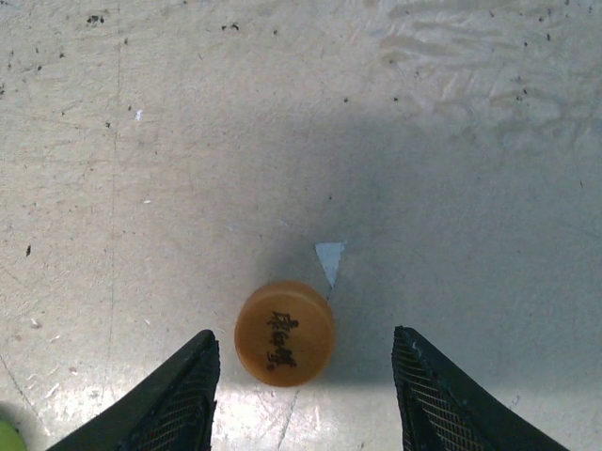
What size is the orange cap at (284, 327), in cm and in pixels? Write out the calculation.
Real span ≈ 3.0 cm
Opposite edges: (284, 281), (284, 386)
Span in pixels = 386 - 281 = 105 px
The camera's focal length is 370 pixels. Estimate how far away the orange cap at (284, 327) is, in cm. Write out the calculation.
Depth = focal length · real span / span in pixels = 370 · 3.0 / 105 = 10.6 cm
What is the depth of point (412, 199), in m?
0.117
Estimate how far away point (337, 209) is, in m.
0.117
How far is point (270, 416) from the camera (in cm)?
11.8
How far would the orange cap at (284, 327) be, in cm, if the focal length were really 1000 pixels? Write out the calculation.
Depth = focal length · real span / span in pixels = 1000 · 3.0 / 105 = 28.6 cm
